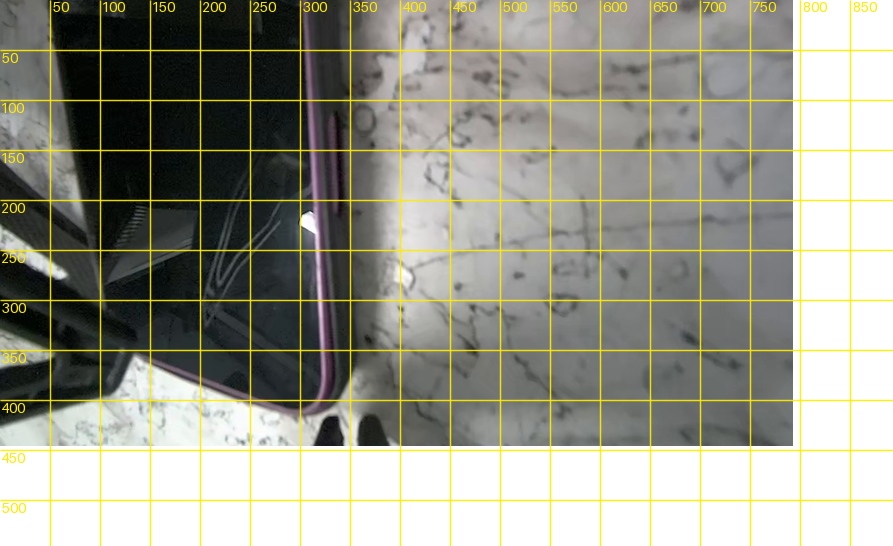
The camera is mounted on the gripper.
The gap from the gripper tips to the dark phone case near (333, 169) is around 5.5 centimetres.
